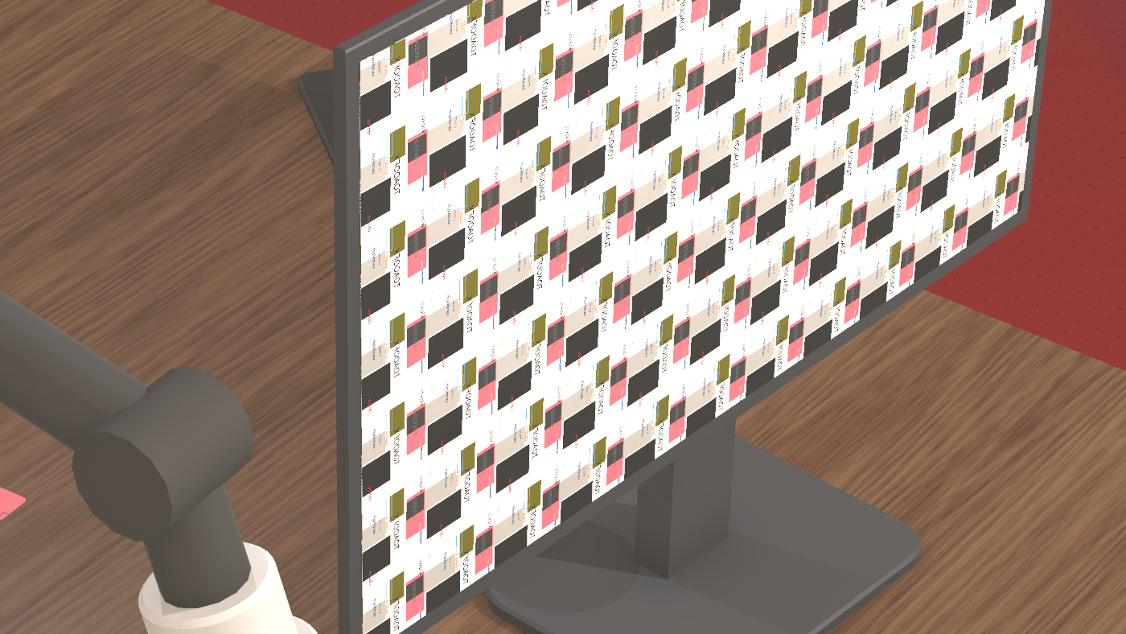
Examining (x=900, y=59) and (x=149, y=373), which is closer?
(x=900, y=59)

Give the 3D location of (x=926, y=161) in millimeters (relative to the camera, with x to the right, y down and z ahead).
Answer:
(209, -89, 2140)

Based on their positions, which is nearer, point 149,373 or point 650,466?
point 650,466

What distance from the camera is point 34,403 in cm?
164.6

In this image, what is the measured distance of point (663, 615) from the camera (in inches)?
82.43

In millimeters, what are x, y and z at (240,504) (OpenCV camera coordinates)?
(-189, 110, 2184)

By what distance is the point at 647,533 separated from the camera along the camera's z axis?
211.5 centimetres

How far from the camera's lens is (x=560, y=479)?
1969 mm

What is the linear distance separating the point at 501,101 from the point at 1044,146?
2.251 meters

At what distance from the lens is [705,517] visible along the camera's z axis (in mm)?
2126

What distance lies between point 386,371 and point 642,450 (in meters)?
0.256

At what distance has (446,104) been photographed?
1757 mm

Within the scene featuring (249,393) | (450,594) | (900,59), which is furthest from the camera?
(249,393)

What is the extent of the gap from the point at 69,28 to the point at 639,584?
74.6cm

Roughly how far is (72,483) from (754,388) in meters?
0.415

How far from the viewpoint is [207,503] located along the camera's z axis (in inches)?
64.49

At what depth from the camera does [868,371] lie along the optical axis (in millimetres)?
2315

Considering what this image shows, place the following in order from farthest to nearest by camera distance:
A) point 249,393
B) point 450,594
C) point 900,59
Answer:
point 249,393 → point 900,59 → point 450,594

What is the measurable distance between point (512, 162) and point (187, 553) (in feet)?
0.942

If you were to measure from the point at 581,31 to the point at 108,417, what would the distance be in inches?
13.30

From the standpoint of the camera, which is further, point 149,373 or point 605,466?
point 149,373

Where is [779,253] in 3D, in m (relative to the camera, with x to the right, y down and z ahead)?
(0.119, -0.035, 2.052)

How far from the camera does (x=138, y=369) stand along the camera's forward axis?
229.5 cm
